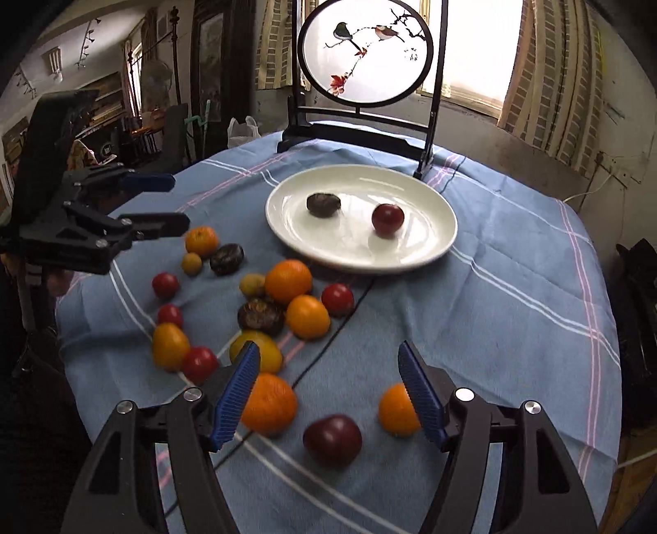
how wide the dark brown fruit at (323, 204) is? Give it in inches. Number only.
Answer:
1.8
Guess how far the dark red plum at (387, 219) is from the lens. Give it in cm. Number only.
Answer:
29.0
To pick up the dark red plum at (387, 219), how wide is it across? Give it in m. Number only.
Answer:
0.039
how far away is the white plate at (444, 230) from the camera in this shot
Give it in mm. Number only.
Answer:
303
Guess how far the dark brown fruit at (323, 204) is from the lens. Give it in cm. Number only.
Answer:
32.2
